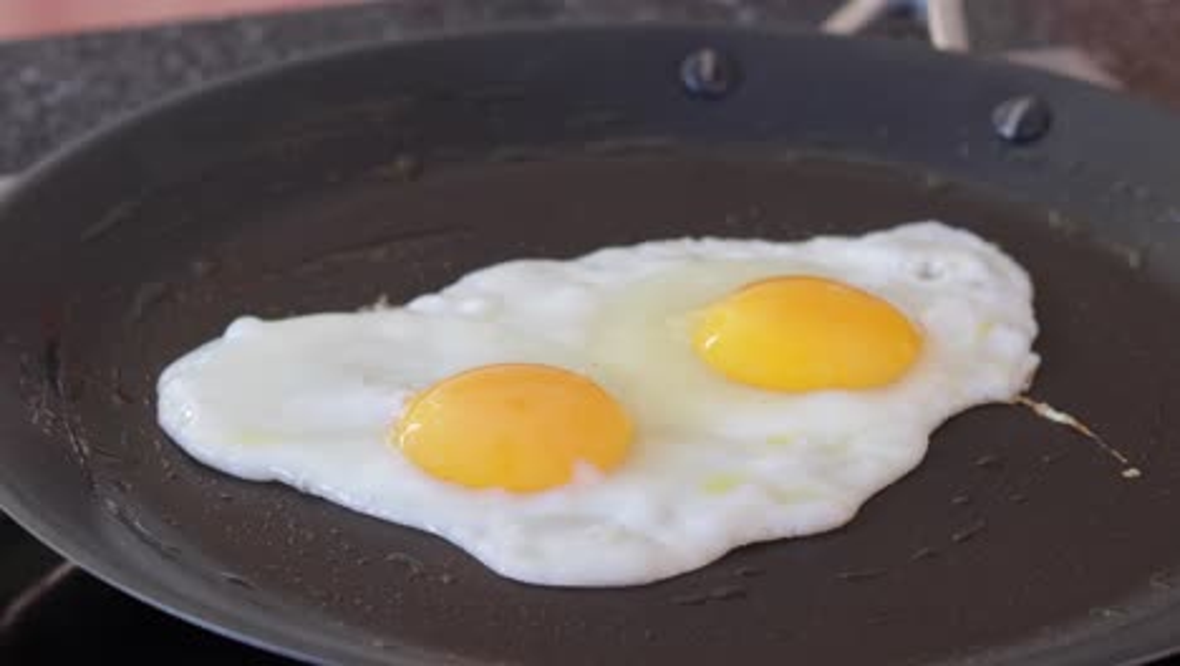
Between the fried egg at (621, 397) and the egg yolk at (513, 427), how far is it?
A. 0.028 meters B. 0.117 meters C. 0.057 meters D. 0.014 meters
A
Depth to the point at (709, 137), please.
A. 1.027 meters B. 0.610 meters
B
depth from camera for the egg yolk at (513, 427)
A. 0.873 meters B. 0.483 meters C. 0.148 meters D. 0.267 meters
B
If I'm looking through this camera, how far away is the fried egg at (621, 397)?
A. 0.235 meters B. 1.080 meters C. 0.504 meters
C
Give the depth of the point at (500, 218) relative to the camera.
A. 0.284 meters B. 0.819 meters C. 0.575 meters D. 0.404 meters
C
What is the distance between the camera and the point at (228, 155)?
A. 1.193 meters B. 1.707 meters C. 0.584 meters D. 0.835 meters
C
